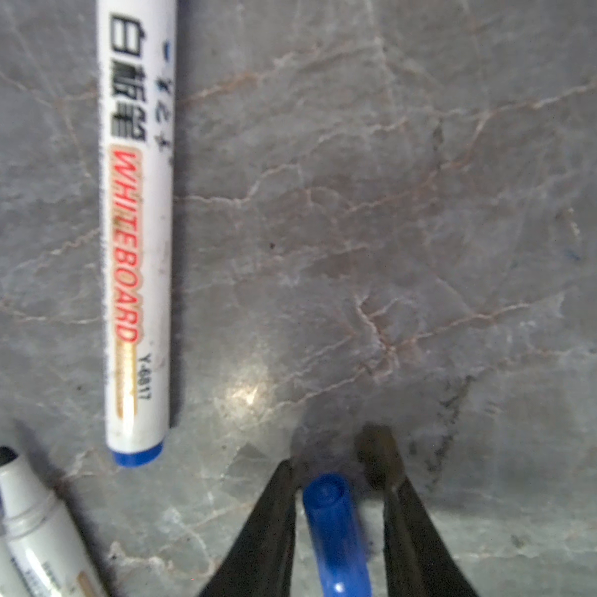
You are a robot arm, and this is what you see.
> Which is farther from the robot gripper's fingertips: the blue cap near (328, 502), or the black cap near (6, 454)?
black cap
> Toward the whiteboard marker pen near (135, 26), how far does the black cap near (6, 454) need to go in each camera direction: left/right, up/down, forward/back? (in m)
right: 0.056, up: 0.091, back: 0.032
